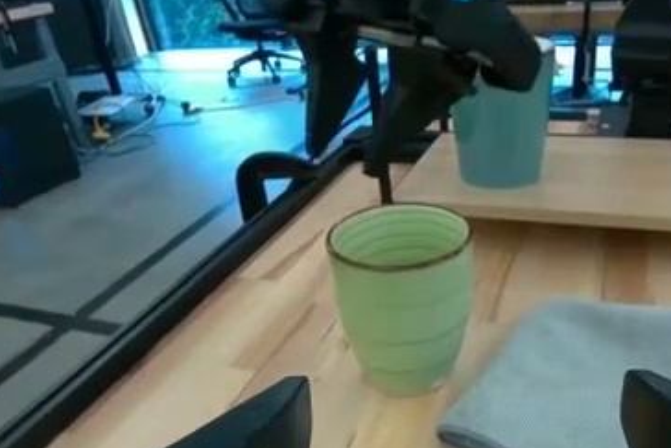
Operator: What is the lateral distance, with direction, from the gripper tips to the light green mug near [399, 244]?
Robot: Left 0.7 inches.
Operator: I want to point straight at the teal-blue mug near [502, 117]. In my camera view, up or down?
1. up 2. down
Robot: 1.
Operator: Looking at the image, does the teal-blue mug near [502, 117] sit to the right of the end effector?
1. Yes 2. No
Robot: 1.
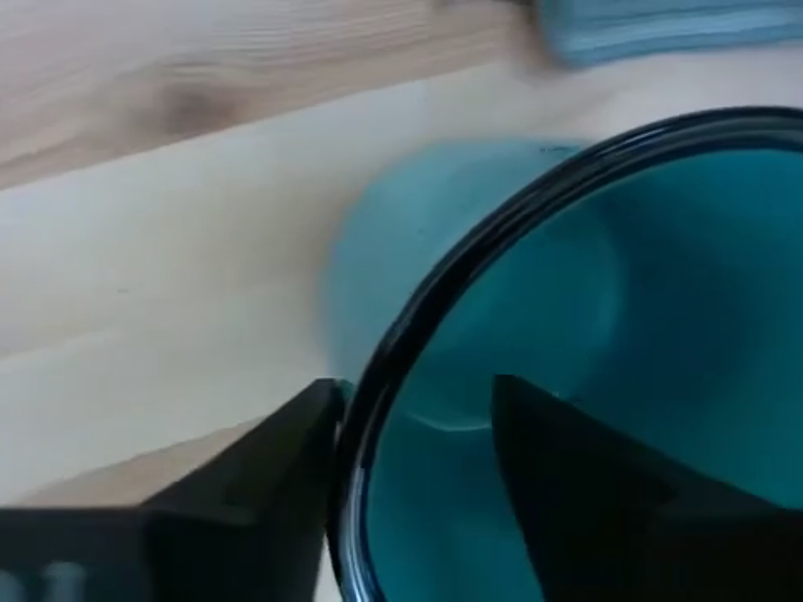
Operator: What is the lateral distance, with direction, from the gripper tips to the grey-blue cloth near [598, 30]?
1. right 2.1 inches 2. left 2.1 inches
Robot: 1.
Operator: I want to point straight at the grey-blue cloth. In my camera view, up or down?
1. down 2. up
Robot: 2.
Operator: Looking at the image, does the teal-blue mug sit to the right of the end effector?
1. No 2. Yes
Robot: 2.
